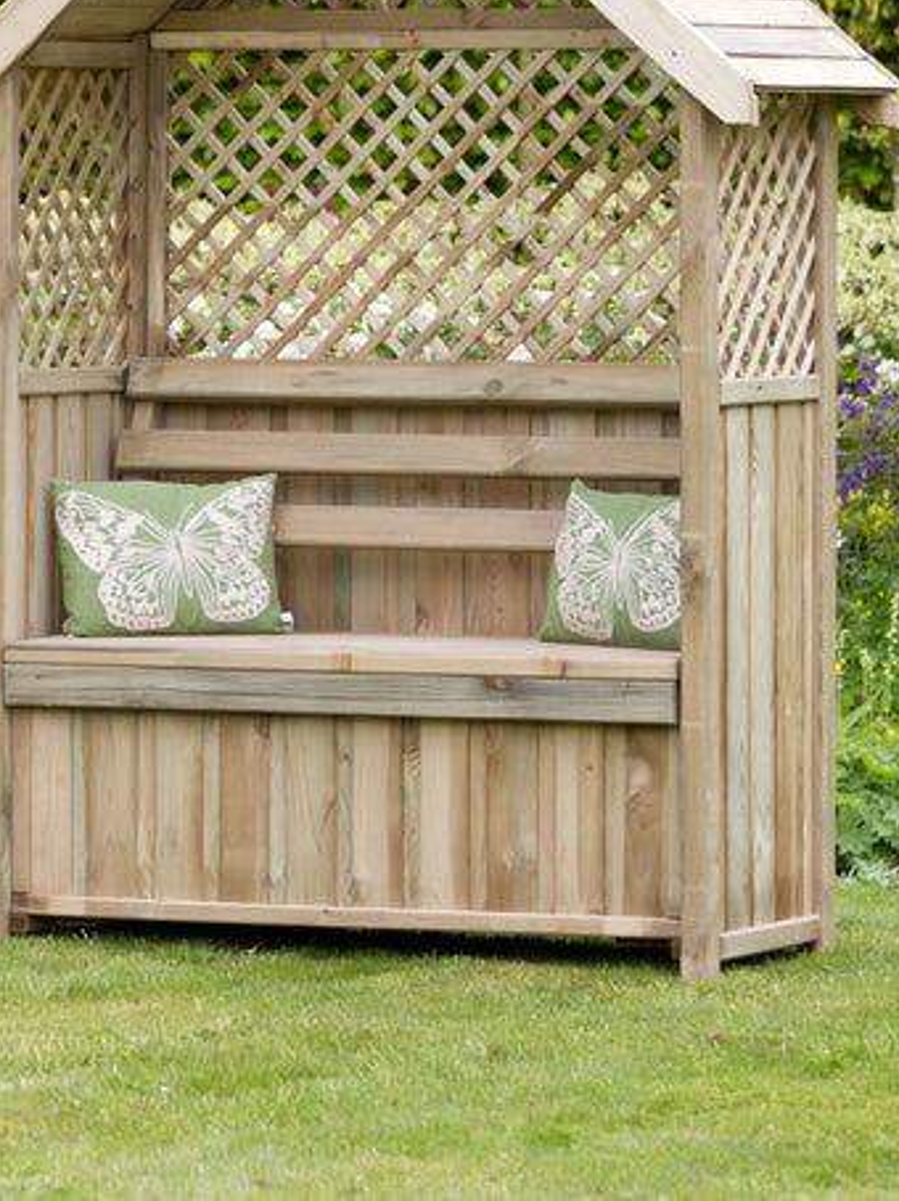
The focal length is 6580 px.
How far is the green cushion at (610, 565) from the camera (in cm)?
1206.6
